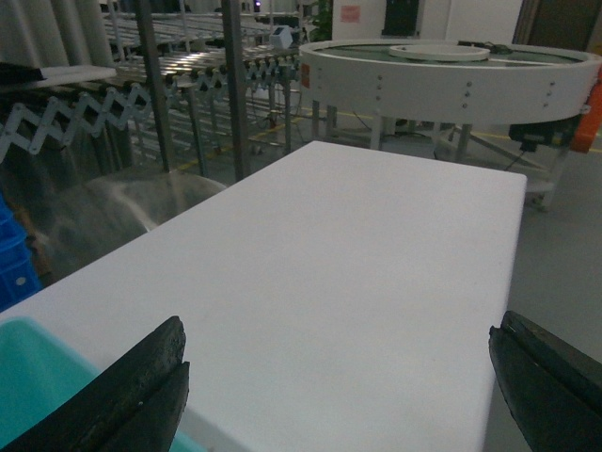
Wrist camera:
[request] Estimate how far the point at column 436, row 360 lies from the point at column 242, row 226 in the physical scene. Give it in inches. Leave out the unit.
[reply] 13.7
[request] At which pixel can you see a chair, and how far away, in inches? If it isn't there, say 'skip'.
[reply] skip
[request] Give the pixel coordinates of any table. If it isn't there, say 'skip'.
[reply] column 357, row 273
